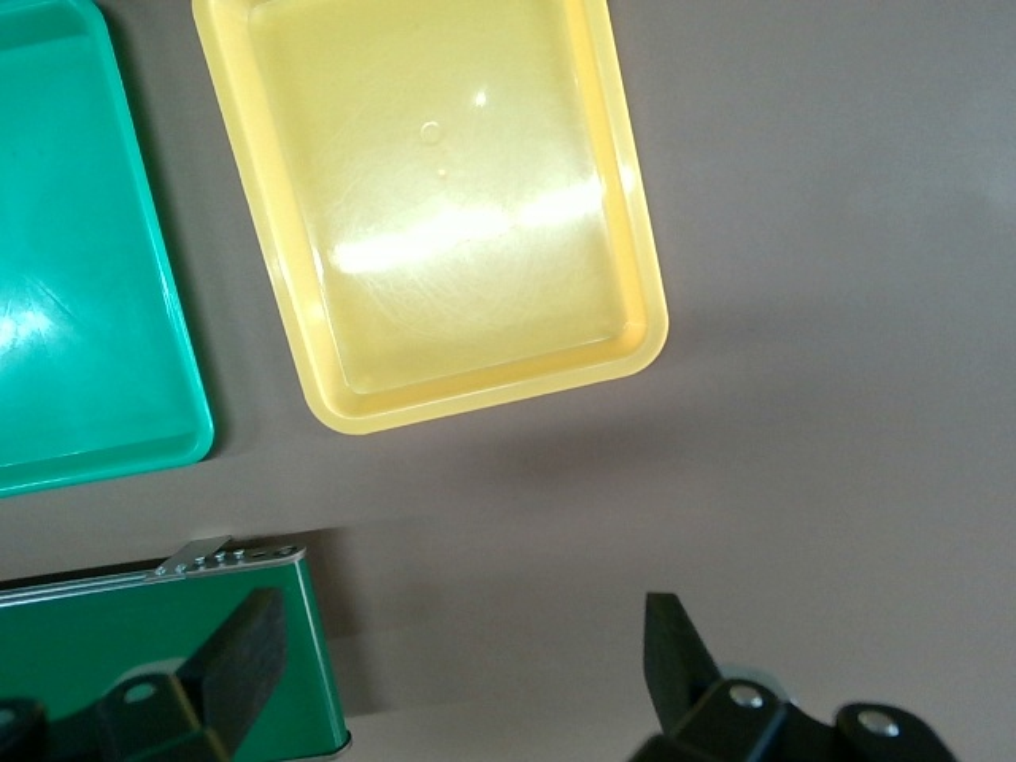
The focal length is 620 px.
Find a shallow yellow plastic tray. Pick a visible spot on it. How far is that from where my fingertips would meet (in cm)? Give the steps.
Where the fingertips would meet: pixel (471, 607), depth ≈ 16.4 cm
Shallow yellow plastic tray: pixel (435, 150), depth ≈ 43.7 cm
Forward = object depth - fingertip depth = 43.7 - 16.4 = 27.3 cm
Right of the fingertips ≈ -4.4 cm
Down from the fingertips ≈ -22.6 cm
Straight-line distance = √(forward² + right² + down²) = √(27.3² + (-4.4)² + (-22.6)²) = 35.7 cm
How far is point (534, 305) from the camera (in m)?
0.45
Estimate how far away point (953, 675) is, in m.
0.49
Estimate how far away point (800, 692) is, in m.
0.50
